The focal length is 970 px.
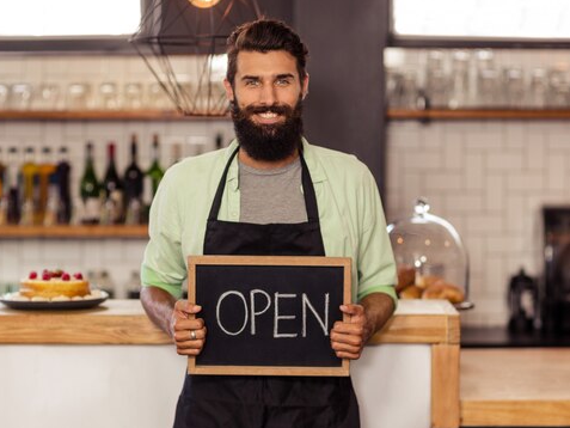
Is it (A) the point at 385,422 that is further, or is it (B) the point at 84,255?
(B) the point at 84,255

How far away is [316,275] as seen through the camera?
229cm

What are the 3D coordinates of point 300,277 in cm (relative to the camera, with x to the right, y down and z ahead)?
(4, 15, 230)

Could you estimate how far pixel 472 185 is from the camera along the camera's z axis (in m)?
5.45

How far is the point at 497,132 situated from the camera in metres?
5.44

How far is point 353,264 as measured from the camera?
2.39 meters

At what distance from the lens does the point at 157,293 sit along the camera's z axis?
2.50 metres

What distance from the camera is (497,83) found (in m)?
5.12

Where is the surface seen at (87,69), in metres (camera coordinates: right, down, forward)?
(-1.13, -0.82, 5.52)

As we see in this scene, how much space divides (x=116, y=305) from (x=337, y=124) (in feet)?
4.62

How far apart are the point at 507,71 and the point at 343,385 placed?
3.15 m

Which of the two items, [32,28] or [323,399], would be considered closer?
[323,399]

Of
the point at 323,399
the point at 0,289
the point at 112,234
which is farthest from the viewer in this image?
the point at 112,234

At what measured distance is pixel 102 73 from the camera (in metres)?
5.52

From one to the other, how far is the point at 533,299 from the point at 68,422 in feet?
10.6

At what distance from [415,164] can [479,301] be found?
33.6 inches

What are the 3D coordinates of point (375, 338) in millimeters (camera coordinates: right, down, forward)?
(254, 349, 2699)

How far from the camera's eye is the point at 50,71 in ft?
18.1

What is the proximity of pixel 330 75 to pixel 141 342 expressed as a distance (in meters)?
1.63

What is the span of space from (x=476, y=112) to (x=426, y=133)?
0.40 meters

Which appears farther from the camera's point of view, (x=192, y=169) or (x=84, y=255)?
(x=84, y=255)

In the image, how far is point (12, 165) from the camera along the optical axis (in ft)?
17.7

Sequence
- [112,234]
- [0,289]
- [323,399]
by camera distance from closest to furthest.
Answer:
[323,399] → [0,289] → [112,234]
